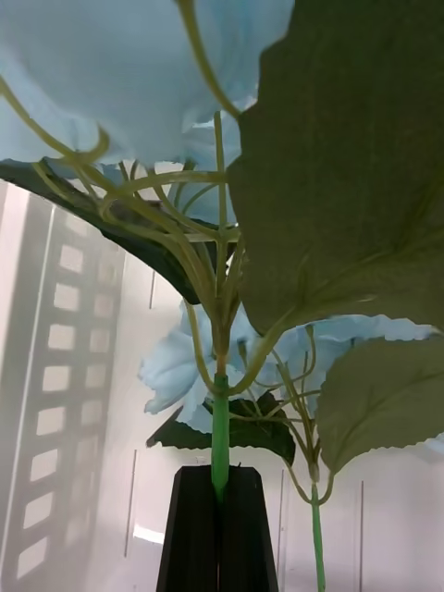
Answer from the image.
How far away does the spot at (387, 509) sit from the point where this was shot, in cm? 23.0 cm
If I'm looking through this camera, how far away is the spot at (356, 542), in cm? 23.0 cm
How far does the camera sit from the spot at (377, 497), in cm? 23.2 cm
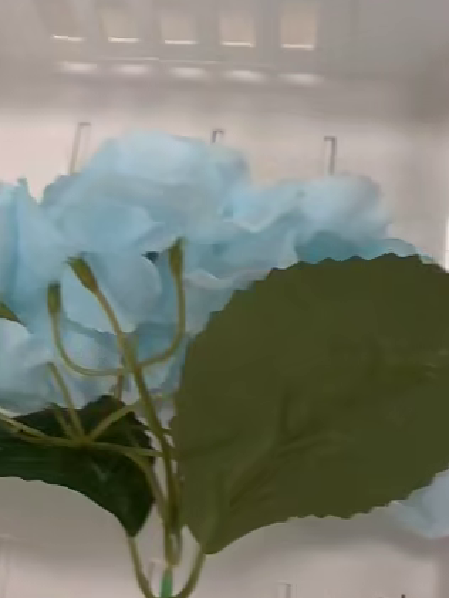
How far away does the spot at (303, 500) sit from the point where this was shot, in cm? 16.0 cm
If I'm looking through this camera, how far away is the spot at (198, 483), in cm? 15.2 cm
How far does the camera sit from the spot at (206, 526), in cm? 15.3 cm
